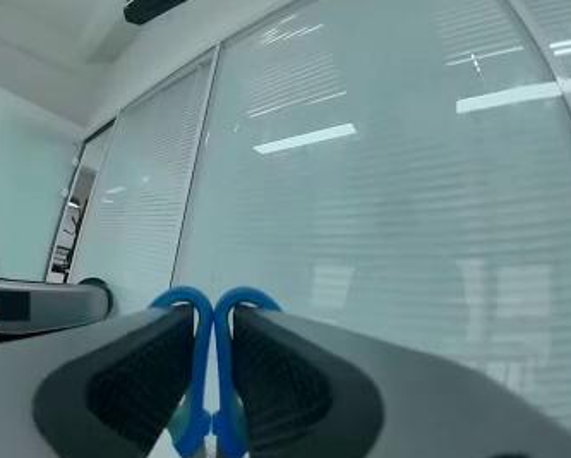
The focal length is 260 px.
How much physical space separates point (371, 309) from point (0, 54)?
318.8cm

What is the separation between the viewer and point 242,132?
79.7 cm

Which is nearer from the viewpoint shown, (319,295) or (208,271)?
(319,295)

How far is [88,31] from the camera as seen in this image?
5.076 ft

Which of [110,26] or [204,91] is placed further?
[110,26]

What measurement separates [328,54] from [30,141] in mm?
2474

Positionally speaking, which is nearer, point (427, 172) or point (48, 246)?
point (427, 172)

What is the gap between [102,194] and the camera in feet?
4.196

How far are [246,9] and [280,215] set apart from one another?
1001 millimetres

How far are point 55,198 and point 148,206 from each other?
1.671 metres

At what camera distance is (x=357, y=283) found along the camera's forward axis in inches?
21.60

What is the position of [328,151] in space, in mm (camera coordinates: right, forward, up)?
(109, 634, 185)

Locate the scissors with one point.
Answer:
[210,376]

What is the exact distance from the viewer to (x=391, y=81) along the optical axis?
0.575 m

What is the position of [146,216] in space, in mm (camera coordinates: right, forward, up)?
(-560, 961, 37)

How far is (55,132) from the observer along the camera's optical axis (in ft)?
5.461

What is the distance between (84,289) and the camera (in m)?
0.146

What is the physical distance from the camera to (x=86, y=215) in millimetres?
1339
